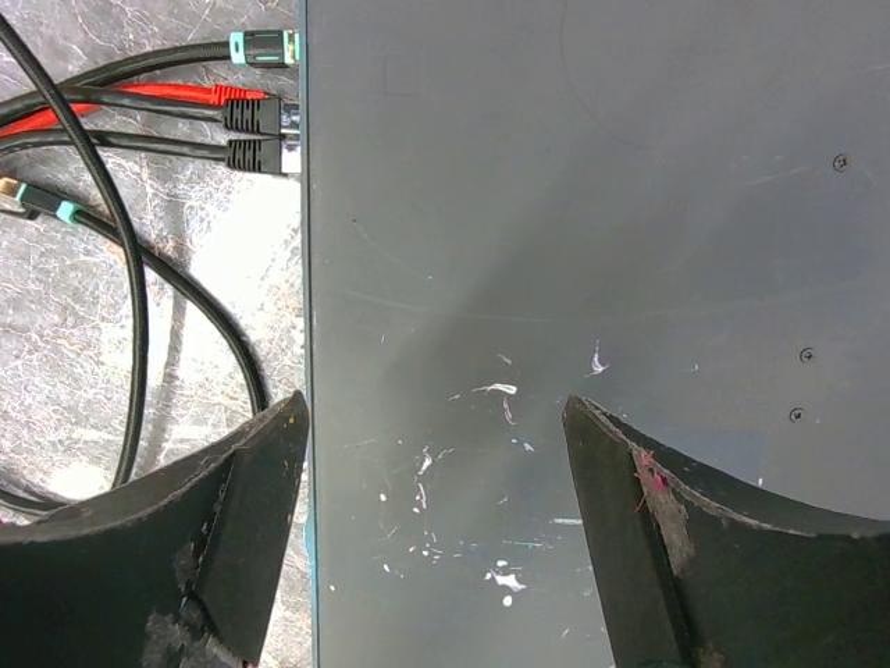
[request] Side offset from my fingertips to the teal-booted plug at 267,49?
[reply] 63 mm left
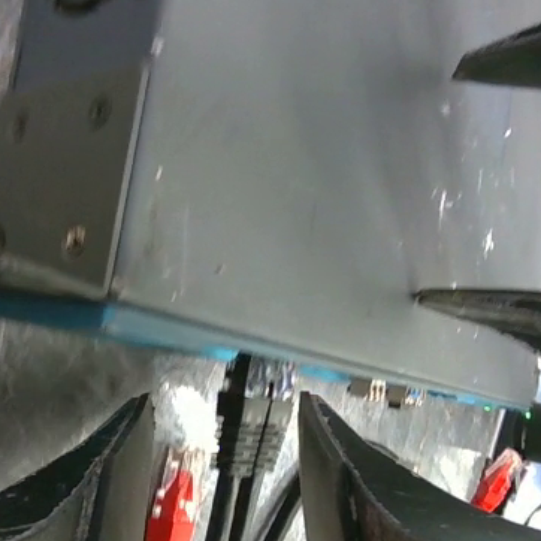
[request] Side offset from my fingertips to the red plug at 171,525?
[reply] 16 mm left
